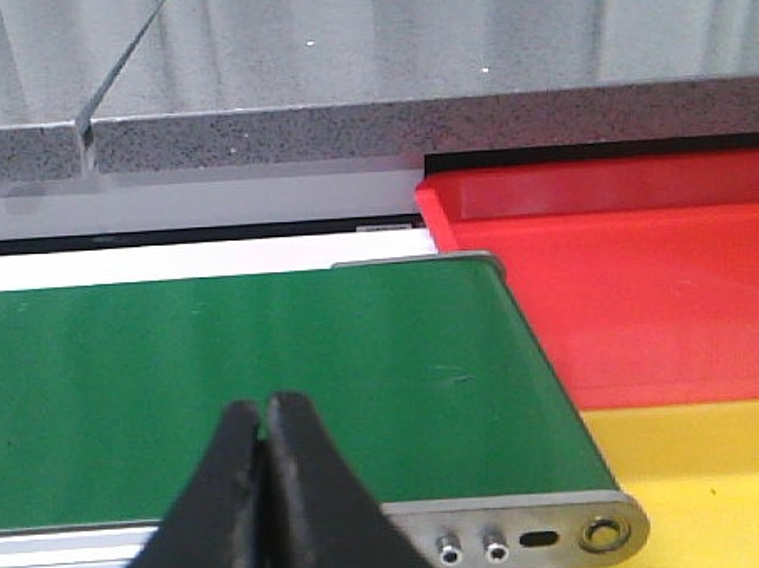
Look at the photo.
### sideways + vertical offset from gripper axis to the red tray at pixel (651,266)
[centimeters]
You'd move 23cm right and 12cm down.

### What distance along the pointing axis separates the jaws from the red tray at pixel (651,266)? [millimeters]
It's 361mm.

